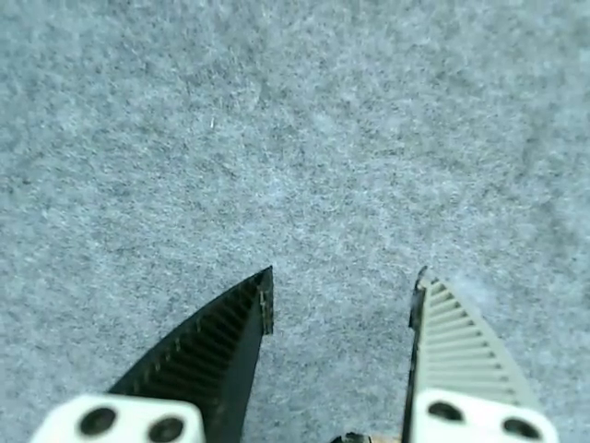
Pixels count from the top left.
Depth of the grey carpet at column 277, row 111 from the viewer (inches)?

5.2 in

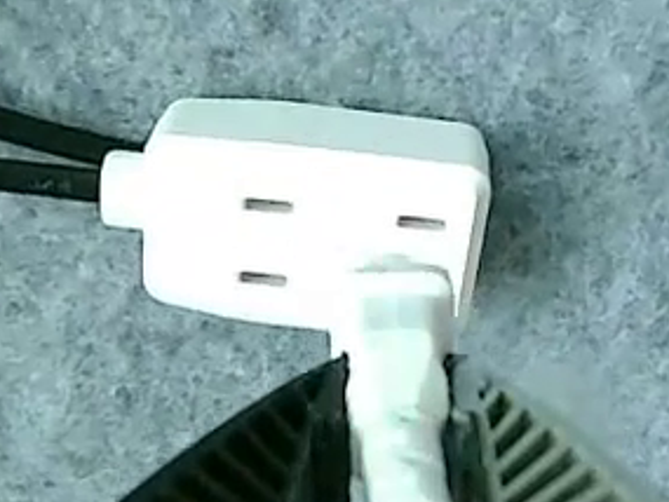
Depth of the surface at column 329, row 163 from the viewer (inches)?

6.3 in

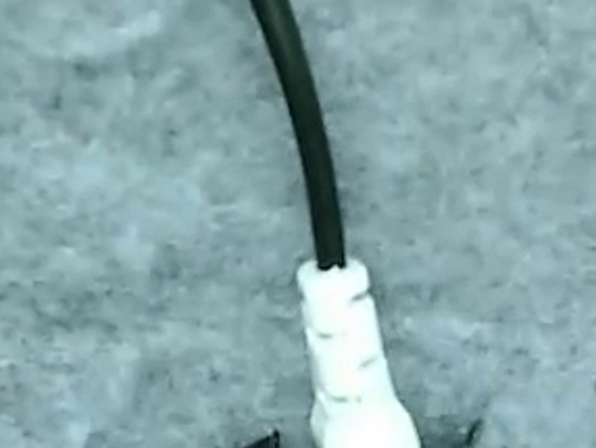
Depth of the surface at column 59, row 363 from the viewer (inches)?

5.6 in

